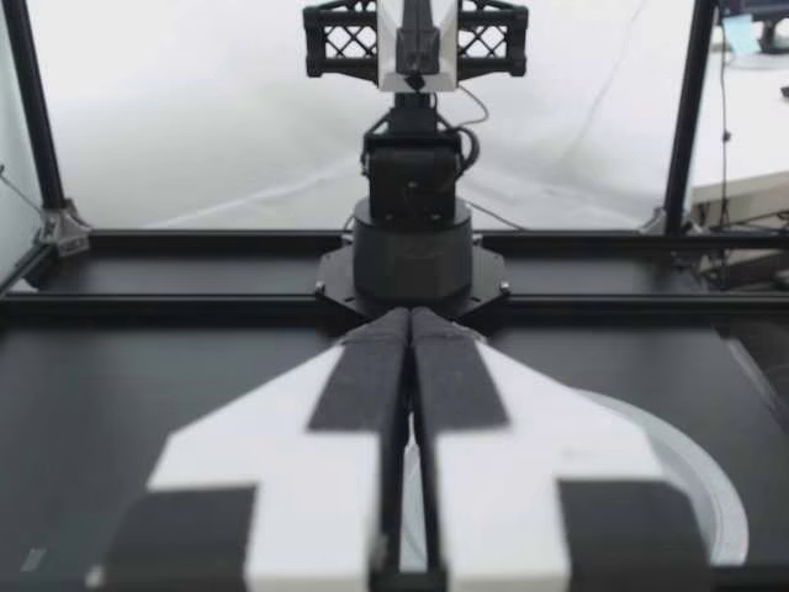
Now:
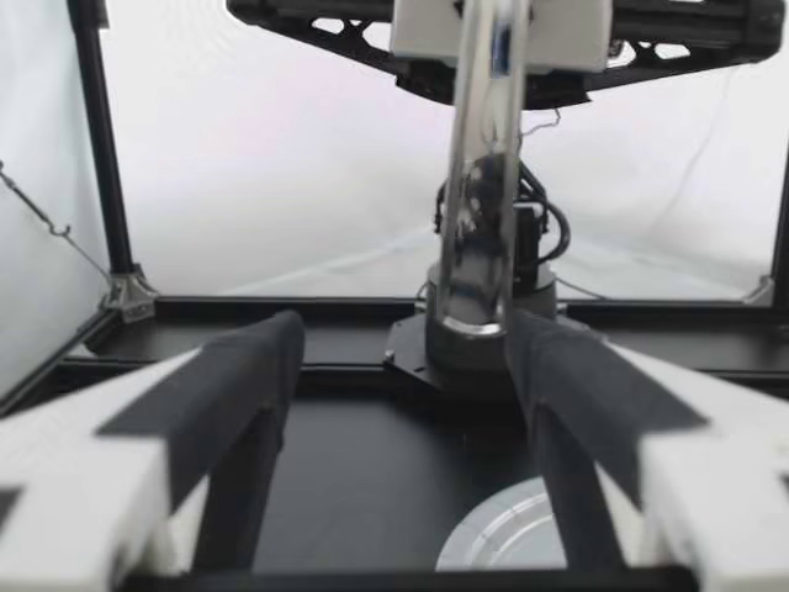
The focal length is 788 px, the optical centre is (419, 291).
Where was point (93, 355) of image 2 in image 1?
[35, 290]
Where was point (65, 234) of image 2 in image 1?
[1, 174]
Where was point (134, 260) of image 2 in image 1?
[66, 196]
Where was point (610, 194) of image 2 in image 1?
[523, 129]
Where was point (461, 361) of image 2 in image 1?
[387, 291]
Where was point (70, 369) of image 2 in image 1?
[13, 304]
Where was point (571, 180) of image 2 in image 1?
[487, 116]
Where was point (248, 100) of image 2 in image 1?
[173, 36]
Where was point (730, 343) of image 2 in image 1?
[626, 269]
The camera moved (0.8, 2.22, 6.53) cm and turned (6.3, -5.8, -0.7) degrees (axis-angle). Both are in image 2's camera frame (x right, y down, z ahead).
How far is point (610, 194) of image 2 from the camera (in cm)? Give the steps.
Same point in image 1: (523, 129)
Lens distortion: small
With the camera's turn undone = (523, 129) rotated by (-6.3, 5.8, 0.7) degrees = (605, 217)
Shift in y = 217 − 194 = 23 px
Pixels from centre = 217 − 291 = -74 px
Depth = (focal length × move down − pixels from centre × move ahead) ÷ shift = (788 × 2.22 − (-74) × 6.53) ÷ 23 = (1749.36 − (-483.22)) ÷ 23 = 2232.58 ÷ 23 = 97.1 cm
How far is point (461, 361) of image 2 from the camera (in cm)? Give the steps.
Same point in image 1: (387, 291)
Lens distortion: small
With the camera's turn undone = (387, 291) rotated by (-6.3, 5.8, 0.7) degrees = (466, 378)
Shift in y = 378 − 361 = 17 px
Pixels from centre = 378 − 291 = 87 px
Depth = (focal length × move down − pixels from centre × move ahead) ÷ shift = (788 × 2.22 − 87 × 6.53) ÷ 17 = (1749.36 − 568.11) ÷ 17 = 1181.25 ÷ 17 = 69.5 cm
